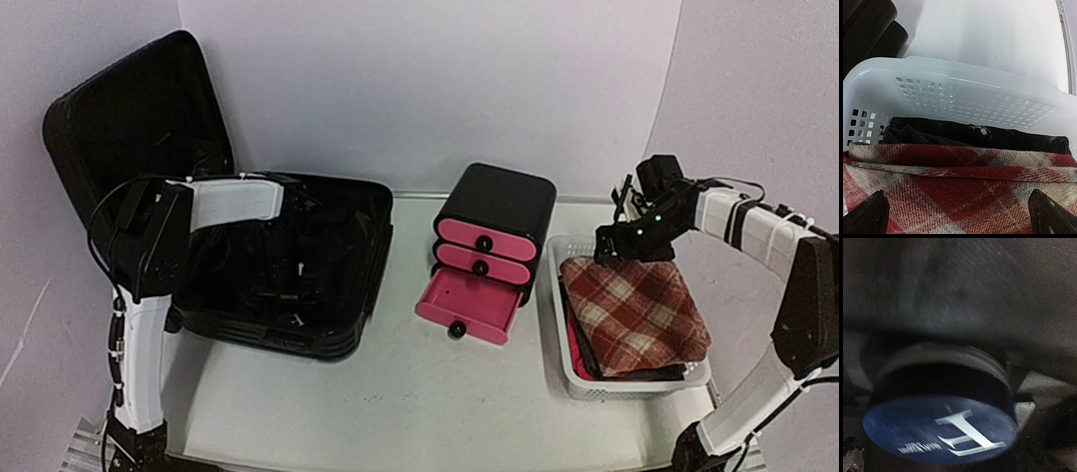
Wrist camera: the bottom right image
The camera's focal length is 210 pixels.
What's the offset between my fingertips and the white letter at <971, 431>, per axis of my own frame (inches)?
Answer: right 0.5 inches, up 1.1 inches, back 0.4 inches
